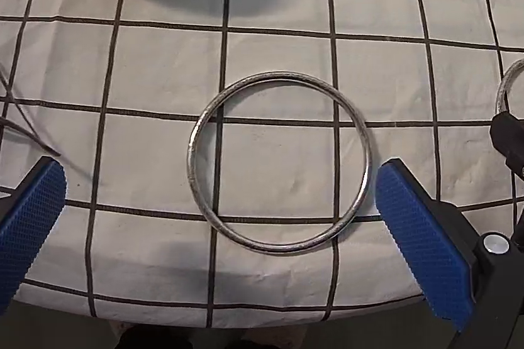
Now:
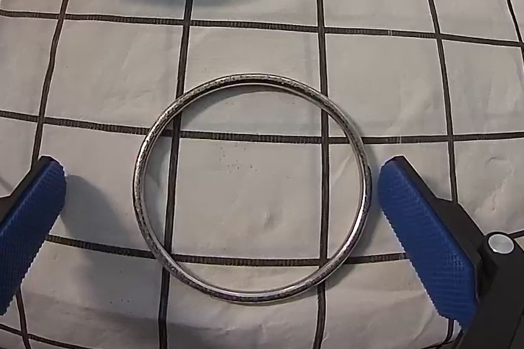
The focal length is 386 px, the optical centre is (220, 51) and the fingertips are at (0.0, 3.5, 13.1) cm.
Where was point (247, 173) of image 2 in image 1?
[276, 149]
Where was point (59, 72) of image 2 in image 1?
[118, 70]
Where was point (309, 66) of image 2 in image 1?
[324, 66]
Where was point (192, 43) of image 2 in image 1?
[230, 46]
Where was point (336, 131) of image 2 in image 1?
[345, 117]
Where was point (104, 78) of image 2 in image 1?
[158, 75]
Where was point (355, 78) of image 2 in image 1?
[360, 76]
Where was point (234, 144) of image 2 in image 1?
[266, 127]
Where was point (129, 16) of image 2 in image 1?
[176, 23]
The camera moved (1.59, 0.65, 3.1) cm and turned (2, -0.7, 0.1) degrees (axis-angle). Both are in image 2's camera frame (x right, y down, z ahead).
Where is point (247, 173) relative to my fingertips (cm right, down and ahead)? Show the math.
In image 1: (276, 149)
Lens distortion: small
Without the rotation = (276, 149) rotated by (-2, 0.7, -0.1) degrees = (282, 164)
Disparity in x = 282 - 247 = 35 px
Pixels from centre = 282 - 220 = 62 px
Depth = (focal length · move right - pixels from centre · move ahead) / disparity = (386 · 1.59 - 62 · 3.1) / 35 = (613.74 - 192.2) / 35 = 421.54 / 35 = 12.0 cm
Right of the camera ≈ 0.9 cm
Down from the camera ≈ 4.0 cm
From the fingertips = (right, down, depth) - fingertips = (0.9, 4.0, 12.0) - (0.0, 3.5, 13.1) = (0.9, 0.5, -1.1) cm
Between the fingers? yes
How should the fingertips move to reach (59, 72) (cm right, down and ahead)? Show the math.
In image 1: (118, 70)
Lens distortion: too large to triangulate
Depth by eye ≈ 12.7 cm
Right of the camera ≈ -5.7 cm
Down from the camera ≈ 0.7 cm
From the fingertips = (right, down, depth) - fingertips = (-5.7, 0.7, 12.7) - (0.0, 3.5, 13.1) = (-5.7, -2.8, -0.4) cm
Between the fingers? no
